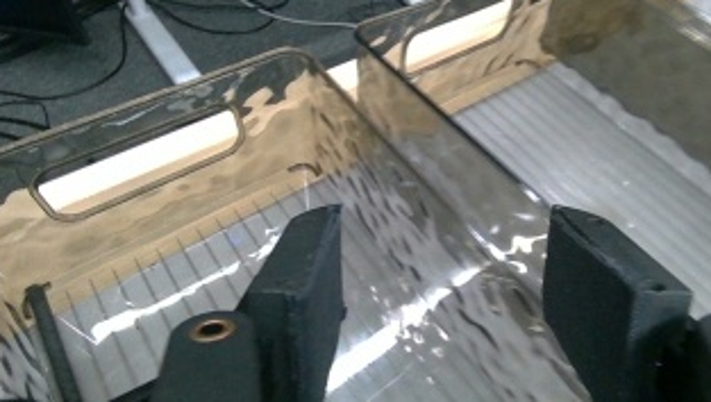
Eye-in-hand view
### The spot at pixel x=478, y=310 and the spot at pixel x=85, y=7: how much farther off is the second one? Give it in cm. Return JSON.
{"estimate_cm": 134.3}

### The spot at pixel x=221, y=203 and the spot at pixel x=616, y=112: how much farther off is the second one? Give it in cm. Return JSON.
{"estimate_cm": 4.8}

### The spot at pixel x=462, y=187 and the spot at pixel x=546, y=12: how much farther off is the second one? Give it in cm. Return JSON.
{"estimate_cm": 10.1}

